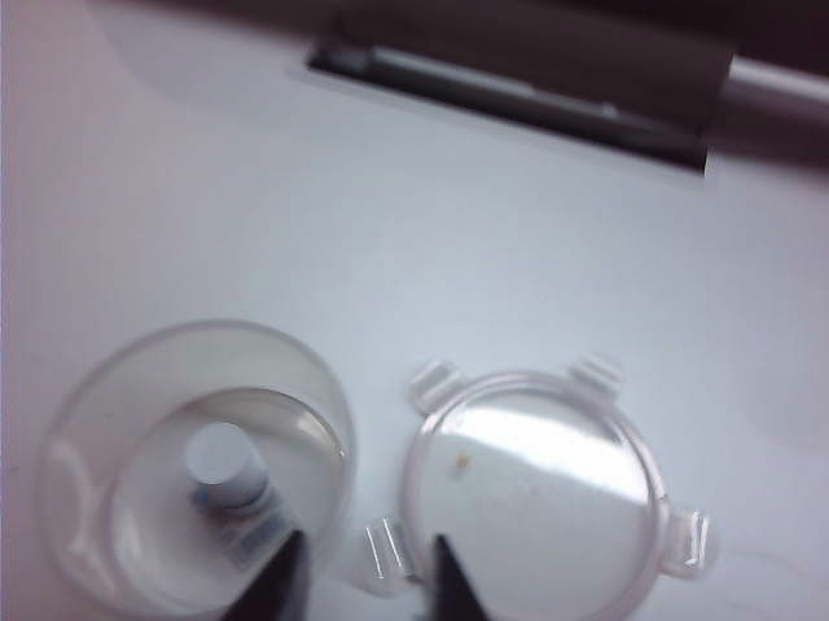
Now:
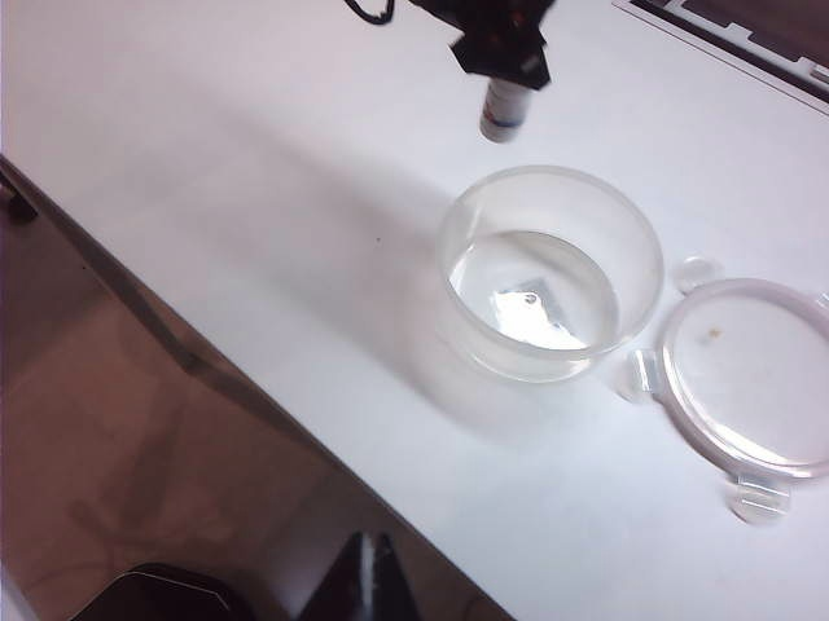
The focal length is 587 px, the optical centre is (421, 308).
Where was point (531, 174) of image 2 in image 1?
[172, 340]
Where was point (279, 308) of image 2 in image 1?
out of view
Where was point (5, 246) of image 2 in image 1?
out of view
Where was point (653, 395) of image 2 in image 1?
[408, 577]
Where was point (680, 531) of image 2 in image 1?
out of view
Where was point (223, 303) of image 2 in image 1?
out of view
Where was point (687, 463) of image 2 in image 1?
out of view
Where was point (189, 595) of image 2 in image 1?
out of view
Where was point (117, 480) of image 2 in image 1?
out of view
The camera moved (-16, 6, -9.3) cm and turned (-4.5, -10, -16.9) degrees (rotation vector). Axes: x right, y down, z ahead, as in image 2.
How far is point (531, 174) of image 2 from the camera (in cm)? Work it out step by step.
Same point in image 1: (172, 340)
Lens distortion: small
Without the rotation = (172, 340) rotated by (4.5, 10, 16.9) degrees = (292, 239)
Shift in x = 292 - 531 = -239 px
Pixels from centre = 292 - 421 = -129 px
Depth = (focal length * move right - pixels from centre * move ahead) / shift = (587 * (-16) - (-129) * (-9.3)) / (-239) = (-9392 - 1199.7) / (-239) = -10591.7 / (-239) = 44.3 cm
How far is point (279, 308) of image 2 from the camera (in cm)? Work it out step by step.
Same point in image 1: out of view, so can't triangulate
Estimated depth ~ 46.4 cm
